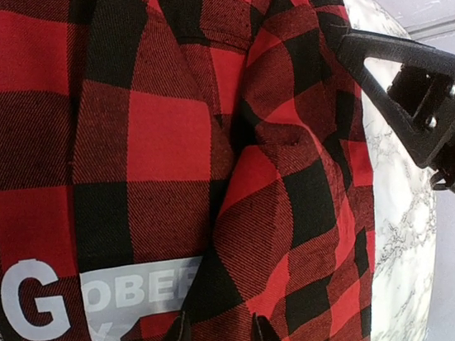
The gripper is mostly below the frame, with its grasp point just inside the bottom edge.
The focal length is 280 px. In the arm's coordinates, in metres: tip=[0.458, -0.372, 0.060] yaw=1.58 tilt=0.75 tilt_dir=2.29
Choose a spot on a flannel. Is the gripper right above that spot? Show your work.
Flannel: pixel (168, 157)
Where the gripper would land: (207, 320)
Error right in the image ≈ -0.007 m
Error up in the image ≈ 0.065 m
Image right, in the arm's axes = (cos(yaw), sin(yaw)) = (cos(1.58), sin(1.58)) = (-0.009, 1.000)
Image up, in the arm's axes = (-sin(yaw), cos(yaw)) = (-1.000, -0.009)
Move = error right × image right + error up × image up = -0.007 × (-0.009, 1.000) + 0.065 × (-1.000, -0.009) = (-0.065, -0.008) m
New position = tip + move = (0.458, -0.372) + (-0.065, -0.008) = (0.393, -0.380) m
Distance to move = √((-0.065)² + (-0.008)²) = 0.065 m
Lined up (within 0.02 m)? 0.065 ≥ 0.02, so no
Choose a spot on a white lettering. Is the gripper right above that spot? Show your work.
White lettering: pixel (30, 268)
Where the gripper would land: (207, 320)
Error right in the image ≈ -0.065 m
Error up in the image ≈ 0.021 m
Image right, in the arm's axes = (cos(yaw), sin(yaw)) = (cos(1.58), sin(1.58)) = (-0.009, 1.000)
Image up, in the arm's axes = (-sin(yaw), cos(yaw)) = (-1.000, -0.009)
Move = error right × image right + error up × image up = -0.065 × (-0.009, 1.000) + 0.021 × (-1.000, -0.009) = (-0.020, -0.065) m
New position = tip + move = (0.458, -0.372) + (-0.020, -0.065) = (0.438, -0.437) m
Distance to move = √((-0.020)² + (-0.065)²) = 0.068 m
Lined up (within 0.02 m)? 0.068 ≥ 0.02, so no
